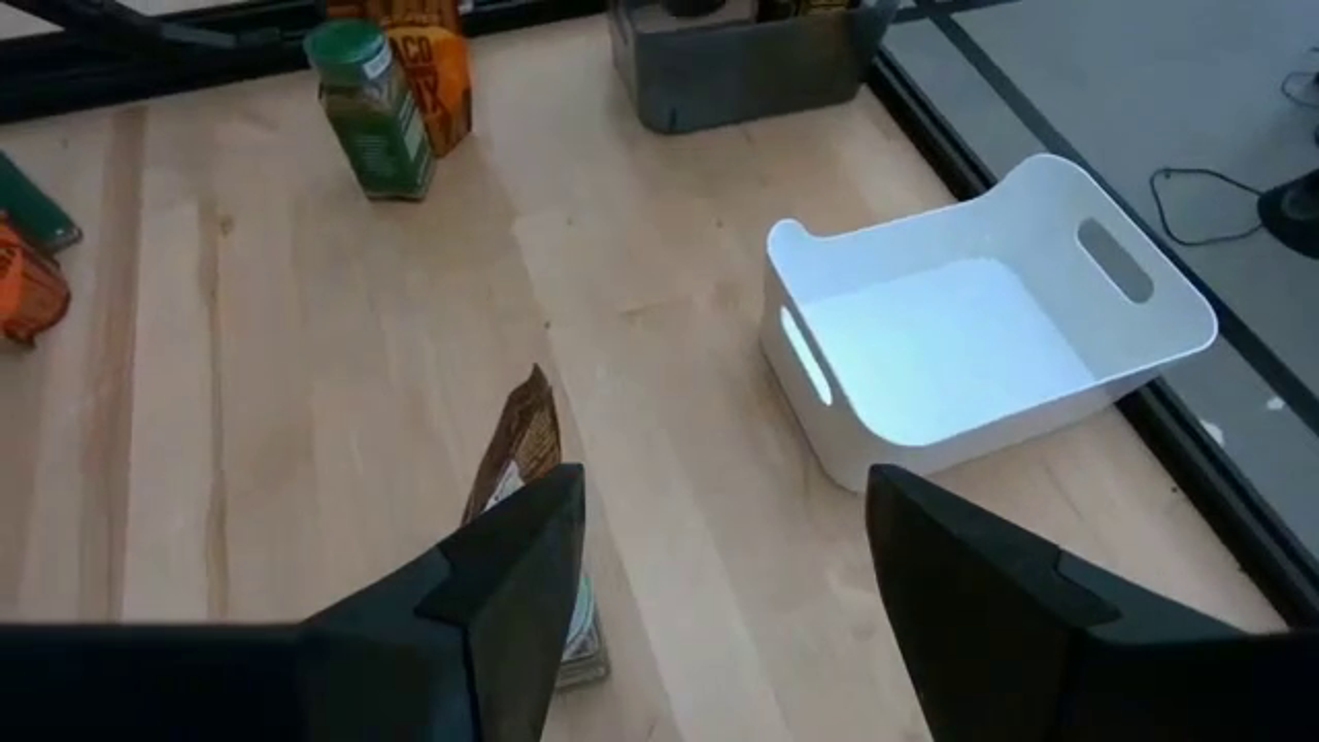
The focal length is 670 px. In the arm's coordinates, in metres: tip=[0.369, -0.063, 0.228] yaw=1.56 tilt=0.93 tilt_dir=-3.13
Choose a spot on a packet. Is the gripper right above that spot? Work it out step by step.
Packet: pixel (520, 458)
Where the gripper would land: (703, 689)
Error right in the image: about -0.070 m
Error up in the image: about 0.067 m
Image right, in the arm's axes = (cos(yaw), sin(yaw)) = (cos(1.56), sin(1.56)) = (0.011, 1.000)
Image up, in the arm's axes = (-sin(yaw), cos(yaw)) = (-1.000, 0.011)
Move = error right * image right + error up * image up = -0.070 * (0.011, 1.000) + 0.067 * (-1.000, 0.011) = (-0.068, -0.069) m
New position = tip + move = (0.369, -0.063) + (-0.068, -0.069) = (0.301, -0.132) m
Length of the move = sqrt((-0.068)^2 + (-0.069)^2) = 0.097 m
Lined up (within 0.02 m)? 0.097 >= 0.02, so no
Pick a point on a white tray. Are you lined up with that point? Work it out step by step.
White tray: pixel (988, 341)
Where the gripper would land: (703, 689)
Error right in the image: about 0.178 m
Error up in the image: about 0.190 m
Image right, in the arm's axes = (cos(yaw), sin(yaw)) = (cos(1.56), sin(1.56)) = (0.011, 1.000)
Image up, in the arm's axes = (-sin(yaw), cos(yaw)) = (-1.000, 0.011)
Move = error right * image right + error up * image up = 0.178 * (0.011, 1.000) + 0.190 * (-1.000, 0.011) = (-0.188, 0.180) m
New position = tip + move = (0.369, -0.063) + (-0.188, 0.180) = (0.181, 0.117) m
Length of the move = sqrt((-0.188)^2 + 0.180^2) = 0.260 m
Lined up (within 0.02 m)? 0.260 >= 0.02, so no
